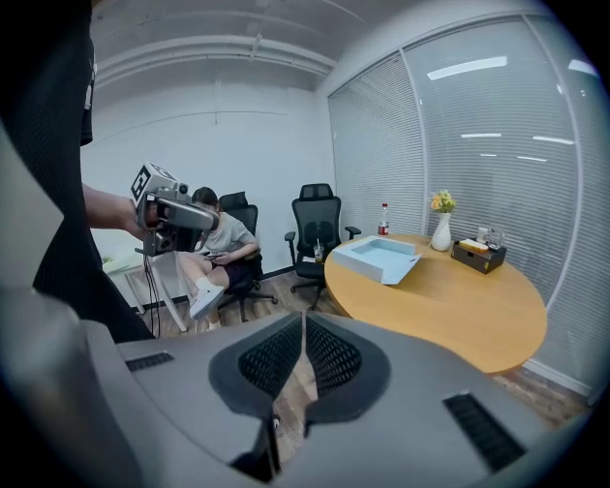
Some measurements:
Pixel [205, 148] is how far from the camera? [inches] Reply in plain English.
The depth of pixel [205, 148] is 49.1in.
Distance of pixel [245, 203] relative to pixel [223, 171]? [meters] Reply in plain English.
The vector from pixel [223, 171] to pixel [245, 203] has a length of 0.537m.
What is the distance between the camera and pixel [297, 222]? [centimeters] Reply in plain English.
Pixel [297, 222] lies at roughly 155.3cm from the camera.
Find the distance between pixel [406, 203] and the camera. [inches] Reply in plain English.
Pixel [406, 203] sits 42.0in from the camera.
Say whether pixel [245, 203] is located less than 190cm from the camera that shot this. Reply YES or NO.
YES.
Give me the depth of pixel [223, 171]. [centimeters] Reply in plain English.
The camera sees pixel [223, 171] at a depth of 140.1cm.
